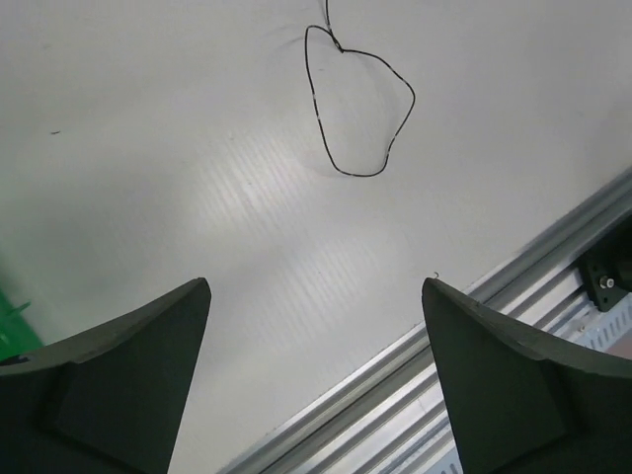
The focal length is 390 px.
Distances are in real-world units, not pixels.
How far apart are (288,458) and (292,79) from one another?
0.964 feet

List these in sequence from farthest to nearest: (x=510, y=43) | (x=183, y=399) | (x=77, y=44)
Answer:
(x=510, y=43), (x=77, y=44), (x=183, y=399)

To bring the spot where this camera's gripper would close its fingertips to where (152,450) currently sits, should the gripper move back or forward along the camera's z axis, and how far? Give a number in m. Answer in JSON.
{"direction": "back", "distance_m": 0.049}

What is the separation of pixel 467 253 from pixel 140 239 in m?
0.271

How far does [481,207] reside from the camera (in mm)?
348

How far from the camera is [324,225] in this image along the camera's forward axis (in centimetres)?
30.0

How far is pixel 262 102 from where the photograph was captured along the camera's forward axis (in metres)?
0.277

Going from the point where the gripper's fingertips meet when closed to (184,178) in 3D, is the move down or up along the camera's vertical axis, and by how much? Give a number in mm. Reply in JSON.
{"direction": "up", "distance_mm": 63}

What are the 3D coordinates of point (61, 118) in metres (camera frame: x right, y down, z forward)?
(-0.151, -0.079, 0.241)

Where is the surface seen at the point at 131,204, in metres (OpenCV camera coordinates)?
(-0.115, -0.027, 0.257)

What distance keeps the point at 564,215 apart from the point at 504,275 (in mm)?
96

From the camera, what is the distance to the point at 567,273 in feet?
1.285

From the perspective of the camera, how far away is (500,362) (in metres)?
0.085

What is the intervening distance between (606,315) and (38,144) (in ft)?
1.778

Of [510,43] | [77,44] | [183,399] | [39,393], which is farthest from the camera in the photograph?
[510,43]

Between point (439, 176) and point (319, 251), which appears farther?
point (439, 176)

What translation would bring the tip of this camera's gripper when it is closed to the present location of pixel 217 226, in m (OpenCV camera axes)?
(-0.061, -0.030, 0.125)

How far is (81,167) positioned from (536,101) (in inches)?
15.28

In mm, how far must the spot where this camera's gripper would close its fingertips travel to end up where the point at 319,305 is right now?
158

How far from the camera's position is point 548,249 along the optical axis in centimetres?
38.1

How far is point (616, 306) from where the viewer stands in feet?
1.360

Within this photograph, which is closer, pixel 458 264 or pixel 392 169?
pixel 392 169

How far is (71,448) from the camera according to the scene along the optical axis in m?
0.071

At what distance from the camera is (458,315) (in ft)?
0.363

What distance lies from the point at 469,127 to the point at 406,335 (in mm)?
190

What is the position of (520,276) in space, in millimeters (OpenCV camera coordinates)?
(210, 30, 372)

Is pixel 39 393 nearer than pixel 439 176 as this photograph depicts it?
Yes
